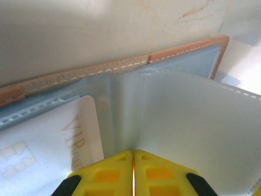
Say the depth of the pale pink card near (49, 138). -> 5.8 centimetres.
Need the farther of the surface at (105, 190) and the surface at (126, 157) from the camera. -> The surface at (126, 157).
please estimate depth for the surface at (129, 65) -> 6.5 centimetres.
am i right that the surface at (183, 125) is further from camera than the surface at (211, 73) -> Nope.
How far do you reckon the surface at (126, 157) is from the pale pink card near (49, 138)? -> 3.8 centimetres.
